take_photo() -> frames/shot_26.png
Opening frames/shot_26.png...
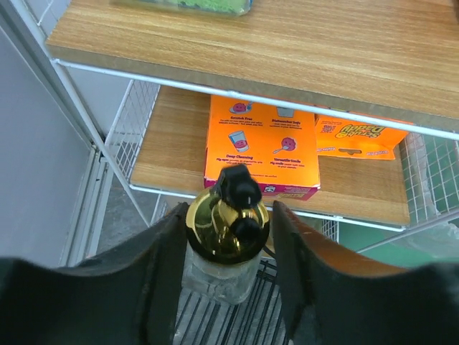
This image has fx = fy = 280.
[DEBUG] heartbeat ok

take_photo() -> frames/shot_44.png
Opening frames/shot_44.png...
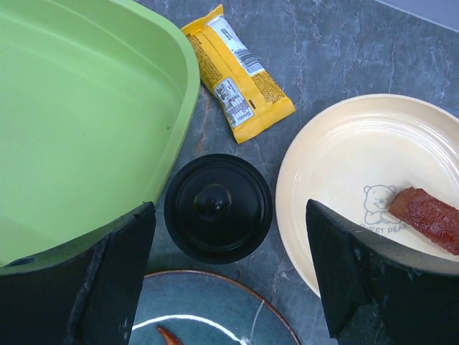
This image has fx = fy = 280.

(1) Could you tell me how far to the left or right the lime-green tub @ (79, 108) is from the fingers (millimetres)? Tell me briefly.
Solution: Just about 153 mm to the left.
